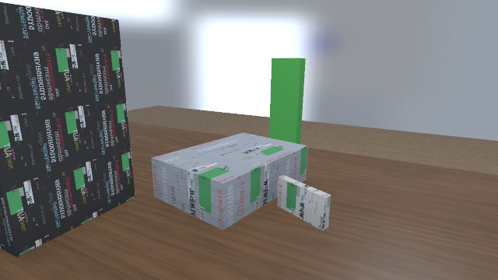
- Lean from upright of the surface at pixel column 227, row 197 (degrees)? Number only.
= 0
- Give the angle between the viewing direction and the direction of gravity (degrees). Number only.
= 75
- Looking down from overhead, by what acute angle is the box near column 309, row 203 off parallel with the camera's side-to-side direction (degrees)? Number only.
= 52
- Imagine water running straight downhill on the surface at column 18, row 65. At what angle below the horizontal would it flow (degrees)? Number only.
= 90
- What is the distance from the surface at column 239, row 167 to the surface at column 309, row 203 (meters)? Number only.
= 0.085
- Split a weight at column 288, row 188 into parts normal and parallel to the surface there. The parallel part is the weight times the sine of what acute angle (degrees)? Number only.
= 90
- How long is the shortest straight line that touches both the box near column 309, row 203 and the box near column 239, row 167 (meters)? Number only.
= 0.012
